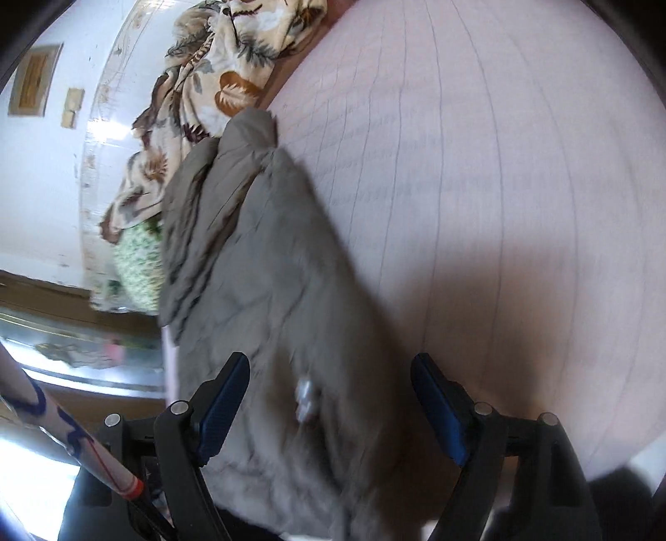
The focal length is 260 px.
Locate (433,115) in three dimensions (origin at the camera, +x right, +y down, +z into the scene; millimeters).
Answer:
(68, -112, 130)

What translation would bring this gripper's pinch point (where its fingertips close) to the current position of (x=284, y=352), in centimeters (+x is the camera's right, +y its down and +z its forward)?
(-2.6, 0.0, 0.8)

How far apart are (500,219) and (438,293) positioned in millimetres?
47

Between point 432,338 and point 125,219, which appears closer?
point 432,338

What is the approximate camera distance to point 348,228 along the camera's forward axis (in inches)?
7.05

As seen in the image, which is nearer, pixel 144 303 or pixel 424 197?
pixel 424 197

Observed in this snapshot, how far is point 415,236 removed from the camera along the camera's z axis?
133mm

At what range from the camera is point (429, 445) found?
0.325 ft

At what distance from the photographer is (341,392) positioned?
0.10 metres

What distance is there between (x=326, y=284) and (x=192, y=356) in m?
0.34

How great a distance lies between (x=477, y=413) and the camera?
0.06 metres

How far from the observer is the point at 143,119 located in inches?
19.08

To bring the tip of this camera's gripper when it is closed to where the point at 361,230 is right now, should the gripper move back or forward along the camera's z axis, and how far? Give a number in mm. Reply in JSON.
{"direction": "forward", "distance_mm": 40}

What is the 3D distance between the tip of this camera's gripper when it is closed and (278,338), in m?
0.04

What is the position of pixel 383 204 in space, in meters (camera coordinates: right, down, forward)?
(0.034, -0.053, 0.156)

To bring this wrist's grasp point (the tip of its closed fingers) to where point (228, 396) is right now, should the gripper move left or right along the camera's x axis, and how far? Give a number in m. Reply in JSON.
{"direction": "left", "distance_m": 0.038}

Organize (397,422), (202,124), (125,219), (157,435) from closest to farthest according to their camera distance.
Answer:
(157,435) → (397,422) → (202,124) → (125,219)

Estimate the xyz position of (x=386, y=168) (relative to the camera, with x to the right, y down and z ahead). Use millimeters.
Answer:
(38, -80, 158)

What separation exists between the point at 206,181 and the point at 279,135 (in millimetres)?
129

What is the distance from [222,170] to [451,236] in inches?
11.41

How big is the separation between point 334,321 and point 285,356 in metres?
0.04

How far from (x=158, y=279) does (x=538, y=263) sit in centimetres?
99.4

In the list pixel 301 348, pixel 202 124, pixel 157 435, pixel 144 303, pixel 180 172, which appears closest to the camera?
pixel 157 435

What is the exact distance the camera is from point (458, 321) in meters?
0.11

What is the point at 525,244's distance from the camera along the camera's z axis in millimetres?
85

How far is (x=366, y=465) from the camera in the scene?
3.45 inches

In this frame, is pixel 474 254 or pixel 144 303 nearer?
pixel 474 254
